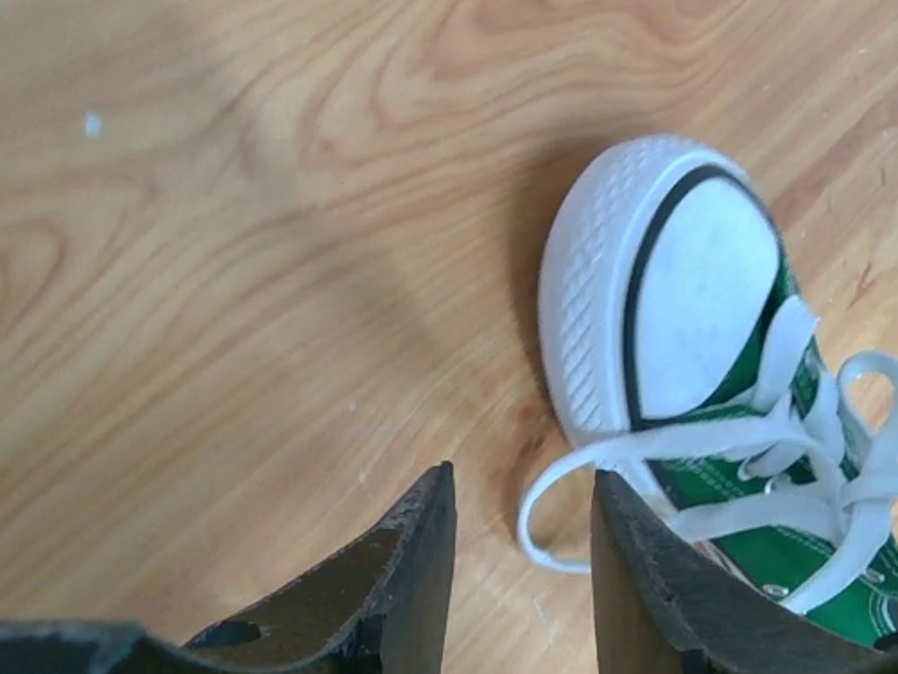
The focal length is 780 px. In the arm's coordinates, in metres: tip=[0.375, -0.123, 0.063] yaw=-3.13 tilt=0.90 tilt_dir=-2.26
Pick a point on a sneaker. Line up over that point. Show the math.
Sneaker: pixel (703, 407)
Spot straight below the gripper: (379, 419)
Gap right in the image ≈ 0.075 m
Gap up in the image ≈ 0.000 m
Image right, in the arm's axes = (cos(yaw), sin(yaw)) = (cos(-3.13), sin(-3.13)) = (-1.000, -0.012)
Image up, in the arm's axes = (-sin(yaw), cos(yaw)) = (0.012, -1.000)
Move = gap right × image right + gap up × image up = 0.075 × (-1.000, -0.012) + 0.000 × (0.012, -1.000) = (-0.075, -0.001) m
Goal = tip + move = (0.375, -0.123) + (-0.075, -0.001) = (0.300, -0.124) m
Length of the move = √((-0.075)² + (-0.001)²) = 0.075 m
Lined up already (within 0.02 m)? 0.075 ≥ 0.02, so no
